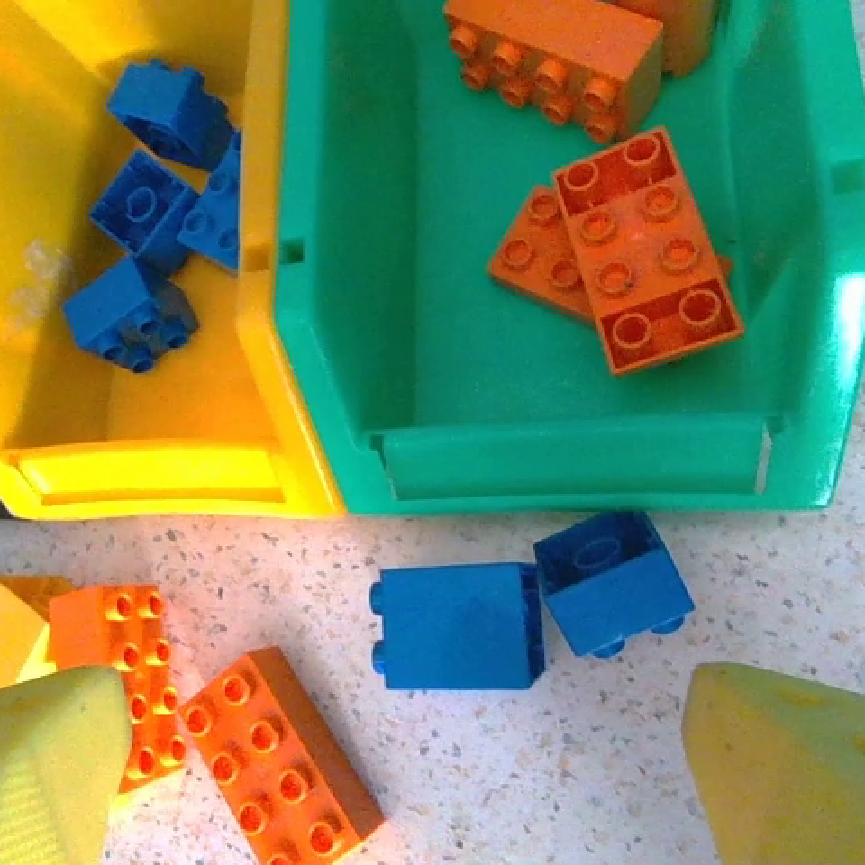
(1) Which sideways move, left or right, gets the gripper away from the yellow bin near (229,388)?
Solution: Right.
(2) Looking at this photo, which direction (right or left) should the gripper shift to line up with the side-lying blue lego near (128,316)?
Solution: Left.
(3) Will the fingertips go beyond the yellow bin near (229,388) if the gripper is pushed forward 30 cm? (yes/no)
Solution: Yes.
